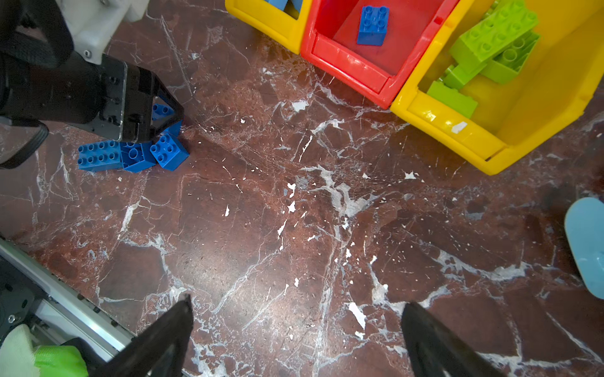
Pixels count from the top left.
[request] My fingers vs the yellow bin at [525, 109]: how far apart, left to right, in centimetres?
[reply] Measured sideways from the fingers, the position of the yellow bin at [525, 109] is 23 cm to the right.
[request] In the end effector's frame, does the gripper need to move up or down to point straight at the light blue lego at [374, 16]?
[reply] In gripper coordinates, the vertical direction toward the light blue lego at [374, 16] is up.
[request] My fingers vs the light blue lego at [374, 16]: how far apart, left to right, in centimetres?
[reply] Measured sideways from the fingers, the position of the light blue lego at [374, 16] is 10 cm to the right.
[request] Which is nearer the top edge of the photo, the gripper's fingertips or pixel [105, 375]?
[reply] The gripper's fingertips are nearer the top of the photo than pixel [105, 375].
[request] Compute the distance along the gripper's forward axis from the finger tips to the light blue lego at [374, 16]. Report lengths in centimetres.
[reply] Moving straight along its axis, the tool tip reaches the level of the light blue lego at [374, 16] after 25 cm.
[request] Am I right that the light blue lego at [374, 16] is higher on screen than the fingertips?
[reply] Yes.
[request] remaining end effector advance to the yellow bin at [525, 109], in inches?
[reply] The axial distance from the jaws to the yellow bin at [525, 109] is 6 in.
